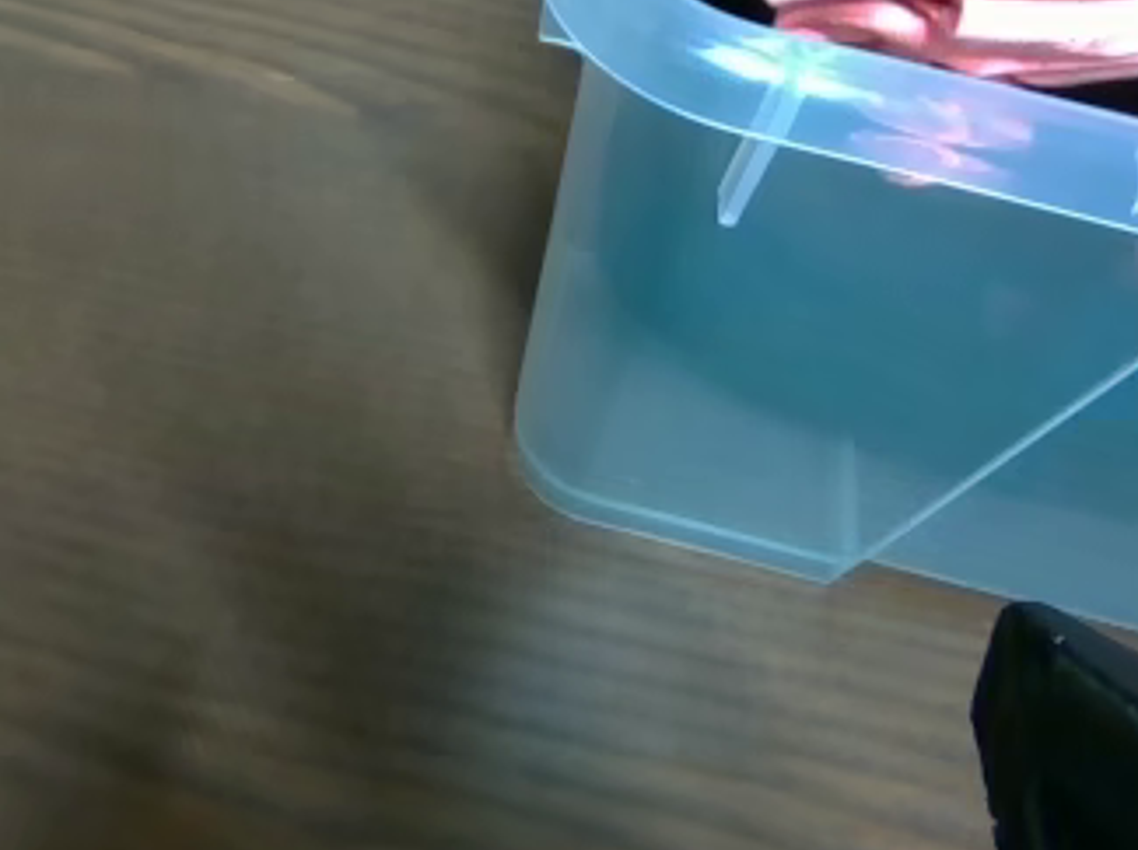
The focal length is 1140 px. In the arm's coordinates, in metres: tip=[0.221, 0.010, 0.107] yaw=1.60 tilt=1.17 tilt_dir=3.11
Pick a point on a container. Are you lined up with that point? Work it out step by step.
Container: at (992, 337)
Going straight down, the gripper lands: below the image
Offset right in the image: about 0.092 m
Offset up in the image: about 0.065 m
Image right, in the arm's axes = (cos(yaw), sin(yaw)) = (cos(1.60), sin(1.60)) = (-0.029, 1.000)
Image up, in the arm's axes = (-sin(yaw), cos(yaw)) = (-1.000, -0.029)
Move = offset right * image right + offset up * image up = 0.092 * (-0.029, 1.000) + 0.065 * (-1.000, -0.029) = (-0.068, 0.090) m
New position = tip + move = (0.221, 0.010) + (-0.068, 0.090) = (0.153, 0.100) m
Distance to move = sqrt((-0.068)^2 + 0.090^2) = 0.113 m
Lined up (within 0.02 m)? 0.113 >= 0.02, so no
